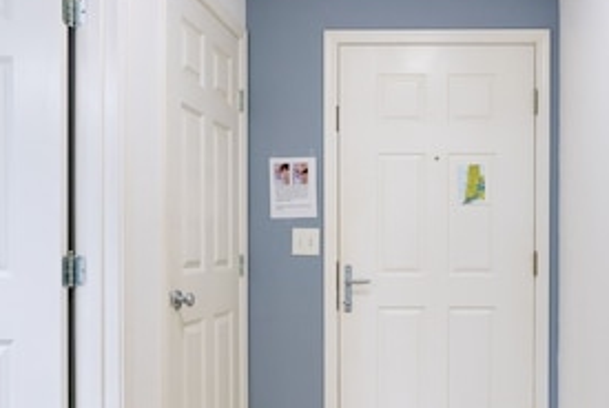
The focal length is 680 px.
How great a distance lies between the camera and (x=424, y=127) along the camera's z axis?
3.18 meters

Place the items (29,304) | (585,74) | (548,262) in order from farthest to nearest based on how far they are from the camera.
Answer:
(548,262), (585,74), (29,304)

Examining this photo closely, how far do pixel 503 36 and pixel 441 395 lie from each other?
5.57 feet

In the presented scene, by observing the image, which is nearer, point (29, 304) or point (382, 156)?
point (29, 304)

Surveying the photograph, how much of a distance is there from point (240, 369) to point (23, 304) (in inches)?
50.7

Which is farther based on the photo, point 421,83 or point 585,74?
point 421,83

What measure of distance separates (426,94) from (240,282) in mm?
1217

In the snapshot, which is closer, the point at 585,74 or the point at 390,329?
the point at 585,74

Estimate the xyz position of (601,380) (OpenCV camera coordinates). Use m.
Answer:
(0.95, 0.57, 2.03)

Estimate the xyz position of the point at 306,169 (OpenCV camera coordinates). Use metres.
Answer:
(0.03, -0.15, 3.25)

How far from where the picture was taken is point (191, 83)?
2.70 meters

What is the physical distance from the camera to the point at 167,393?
234cm

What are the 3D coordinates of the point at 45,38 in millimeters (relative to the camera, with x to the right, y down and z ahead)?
(-678, -440, 2103)

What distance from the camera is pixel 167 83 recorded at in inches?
95.8

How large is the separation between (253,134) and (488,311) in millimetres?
1366

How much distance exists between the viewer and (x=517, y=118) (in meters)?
3.09

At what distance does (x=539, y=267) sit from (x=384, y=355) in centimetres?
84

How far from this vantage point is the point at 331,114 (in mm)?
3253

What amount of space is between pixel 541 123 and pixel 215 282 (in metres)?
1.60

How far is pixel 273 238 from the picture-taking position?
129 inches

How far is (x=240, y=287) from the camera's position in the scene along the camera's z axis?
3198mm

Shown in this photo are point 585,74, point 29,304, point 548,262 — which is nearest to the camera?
point 29,304

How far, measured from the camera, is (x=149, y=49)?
7.67 feet
